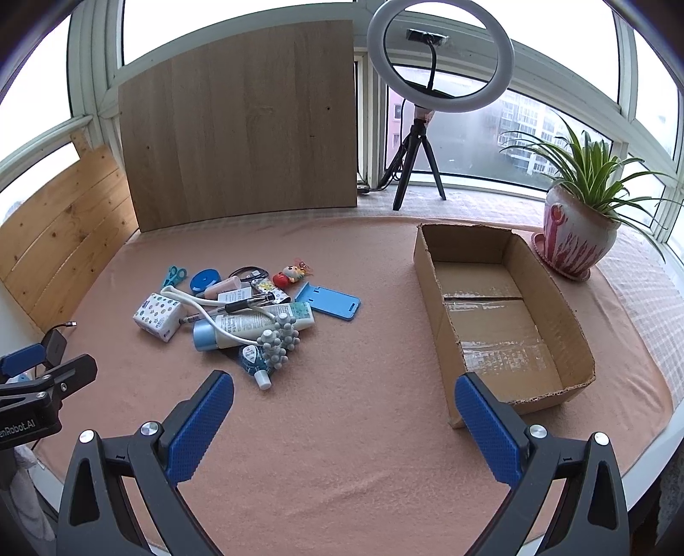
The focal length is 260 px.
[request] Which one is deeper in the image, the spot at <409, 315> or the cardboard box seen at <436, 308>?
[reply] Probably the spot at <409, 315>.
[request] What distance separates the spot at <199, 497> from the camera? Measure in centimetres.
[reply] It's roughly 16.8 centimetres from the lens.
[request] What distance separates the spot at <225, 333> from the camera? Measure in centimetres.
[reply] Estimated at 26.0 centimetres.
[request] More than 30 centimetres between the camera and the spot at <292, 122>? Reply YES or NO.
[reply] YES
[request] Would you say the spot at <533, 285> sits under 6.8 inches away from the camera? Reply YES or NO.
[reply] NO
